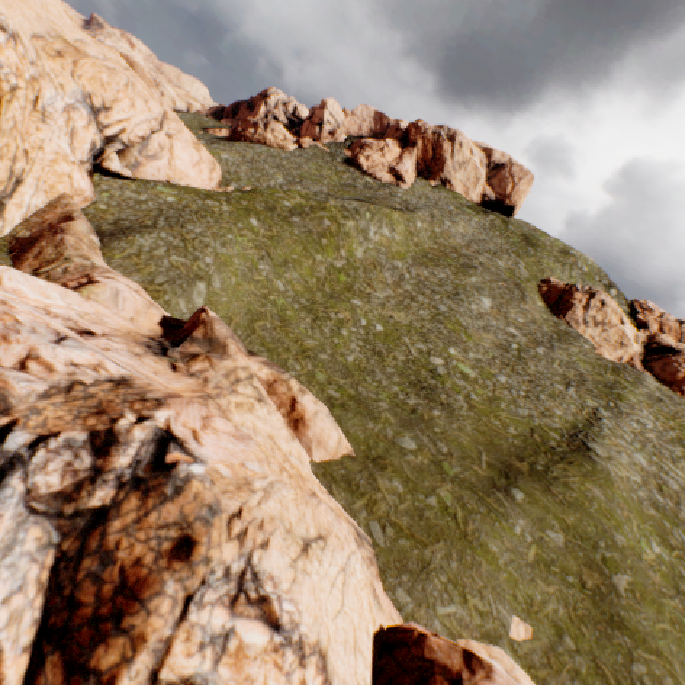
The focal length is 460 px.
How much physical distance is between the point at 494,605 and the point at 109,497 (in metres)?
16.0

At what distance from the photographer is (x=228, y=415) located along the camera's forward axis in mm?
18914

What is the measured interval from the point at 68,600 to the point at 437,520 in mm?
16381

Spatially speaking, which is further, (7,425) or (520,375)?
(520,375)

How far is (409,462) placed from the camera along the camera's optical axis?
26.1m

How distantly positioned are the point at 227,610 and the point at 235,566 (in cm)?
82

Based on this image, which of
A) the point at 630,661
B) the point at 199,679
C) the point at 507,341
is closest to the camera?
the point at 199,679

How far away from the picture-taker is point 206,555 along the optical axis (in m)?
10.4

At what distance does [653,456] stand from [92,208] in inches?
1857

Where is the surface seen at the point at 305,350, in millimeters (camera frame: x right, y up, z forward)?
(-2653, -463, 32950)

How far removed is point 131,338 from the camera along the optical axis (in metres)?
21.8

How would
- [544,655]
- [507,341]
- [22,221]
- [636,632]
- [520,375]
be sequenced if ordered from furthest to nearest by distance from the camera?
[507,341]
[520,375]
[22,221]
[636,632]
[544,655]

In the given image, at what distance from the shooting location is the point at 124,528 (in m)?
10.7

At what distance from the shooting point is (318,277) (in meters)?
41.9

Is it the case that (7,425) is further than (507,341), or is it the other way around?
(507,341)

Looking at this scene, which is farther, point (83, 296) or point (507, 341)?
point (507, 341)

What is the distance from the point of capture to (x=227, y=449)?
13.1 metres

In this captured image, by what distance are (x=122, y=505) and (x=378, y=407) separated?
821 inches

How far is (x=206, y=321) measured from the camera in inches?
974

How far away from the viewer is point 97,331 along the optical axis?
2048 centimetres

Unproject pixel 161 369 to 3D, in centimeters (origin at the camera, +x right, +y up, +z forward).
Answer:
(-792, -111, 2023)

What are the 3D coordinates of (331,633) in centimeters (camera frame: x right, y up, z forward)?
(-28, -693, 1161)

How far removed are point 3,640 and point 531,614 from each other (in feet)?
62.6
